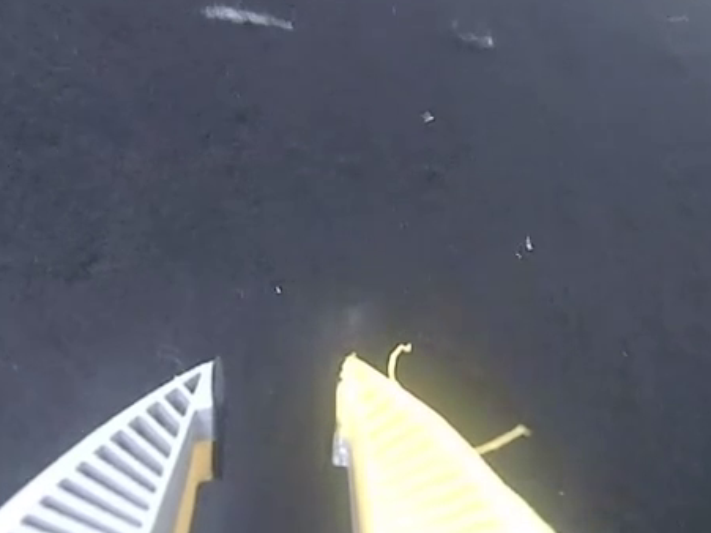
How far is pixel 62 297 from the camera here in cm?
19.2

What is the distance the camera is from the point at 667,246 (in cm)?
26.7

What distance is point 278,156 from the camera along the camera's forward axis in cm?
24.0

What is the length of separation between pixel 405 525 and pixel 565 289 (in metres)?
0.172

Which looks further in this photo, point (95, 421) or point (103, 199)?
point (103, 199)

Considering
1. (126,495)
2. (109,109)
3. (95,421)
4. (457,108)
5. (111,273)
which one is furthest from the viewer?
(457,108)

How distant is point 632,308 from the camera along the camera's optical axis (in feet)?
0.813

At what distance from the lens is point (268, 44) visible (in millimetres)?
266

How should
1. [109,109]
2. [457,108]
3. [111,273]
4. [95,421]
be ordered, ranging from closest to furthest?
1. [95,421]
2. [111,273]
3. [109,109]
4. [457,108]

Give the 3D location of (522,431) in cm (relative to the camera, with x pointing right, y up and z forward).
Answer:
(4.8, -4.8, 21.2)

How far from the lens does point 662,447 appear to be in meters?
0.222

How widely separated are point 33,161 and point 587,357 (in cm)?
18.1

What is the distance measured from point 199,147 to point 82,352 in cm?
8.0

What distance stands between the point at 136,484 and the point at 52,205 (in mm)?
137

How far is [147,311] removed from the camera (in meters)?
0.197

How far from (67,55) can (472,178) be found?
0.146 m

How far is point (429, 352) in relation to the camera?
217 mm

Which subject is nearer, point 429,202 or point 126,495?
point 126,495

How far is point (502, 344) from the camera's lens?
22.6 centimetres

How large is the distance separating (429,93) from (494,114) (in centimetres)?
2.6

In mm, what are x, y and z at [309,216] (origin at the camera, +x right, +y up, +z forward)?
(-15, 16, 231)

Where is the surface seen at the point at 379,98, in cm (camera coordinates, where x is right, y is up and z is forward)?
(0.9, 6.2, 26.7)

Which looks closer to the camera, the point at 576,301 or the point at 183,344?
the point at 183,344
